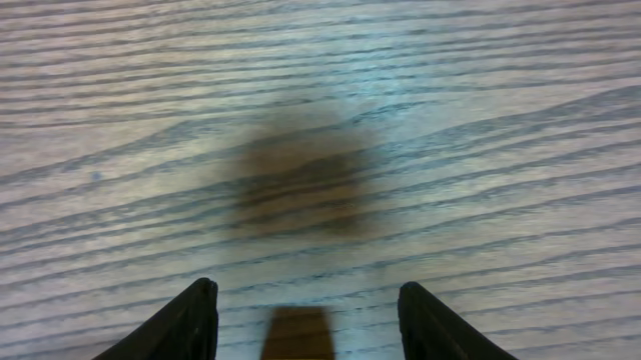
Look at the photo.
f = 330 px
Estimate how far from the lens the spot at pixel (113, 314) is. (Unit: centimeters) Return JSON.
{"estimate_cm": 13.0}
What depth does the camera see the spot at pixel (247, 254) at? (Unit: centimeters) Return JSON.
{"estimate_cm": 12.6}
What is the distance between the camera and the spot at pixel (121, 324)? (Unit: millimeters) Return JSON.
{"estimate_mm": 130}
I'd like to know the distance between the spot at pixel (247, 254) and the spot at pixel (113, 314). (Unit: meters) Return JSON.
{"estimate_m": 0.061}
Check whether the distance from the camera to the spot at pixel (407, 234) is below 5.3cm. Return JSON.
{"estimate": false}
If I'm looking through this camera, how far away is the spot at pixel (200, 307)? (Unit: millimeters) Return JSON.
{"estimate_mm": 82}
